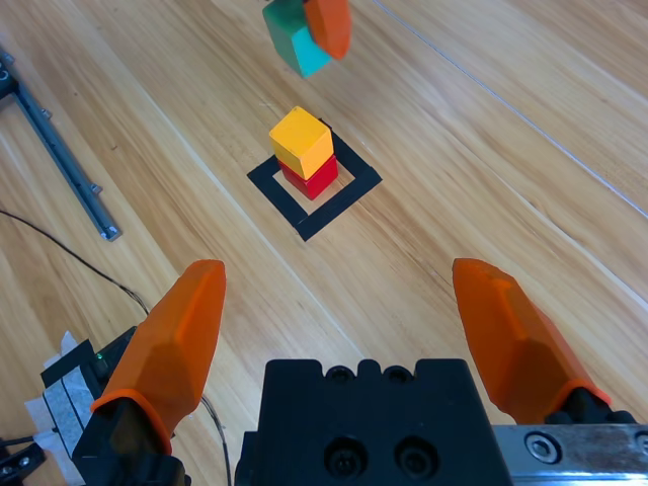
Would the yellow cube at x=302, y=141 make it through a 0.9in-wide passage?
no
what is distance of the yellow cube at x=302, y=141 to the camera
I'd say 13.5in.
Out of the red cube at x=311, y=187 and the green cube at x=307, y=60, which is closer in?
Closer: the green cube
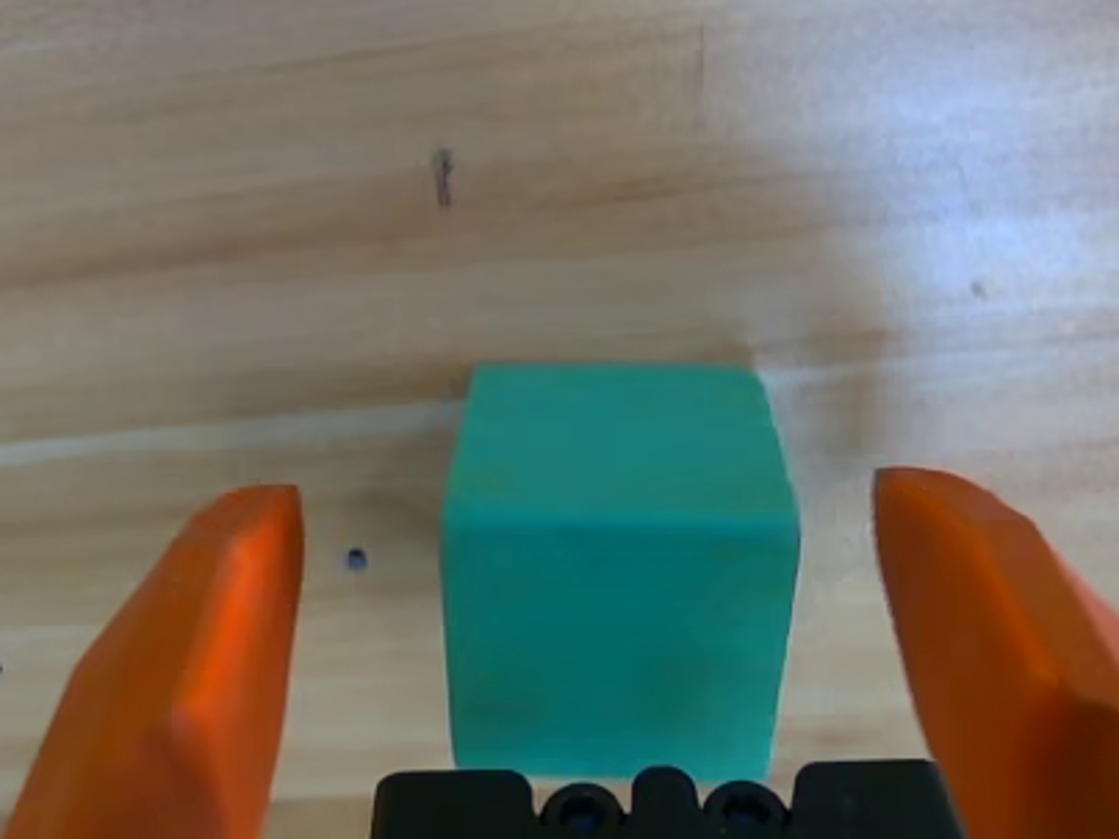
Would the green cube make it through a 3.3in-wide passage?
yes
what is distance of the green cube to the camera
I'd say 4.8in.
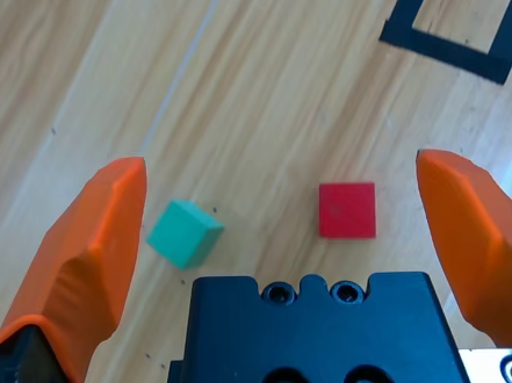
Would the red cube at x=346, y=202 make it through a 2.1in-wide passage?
yes
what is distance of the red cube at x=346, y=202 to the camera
I'd say 12.9in.
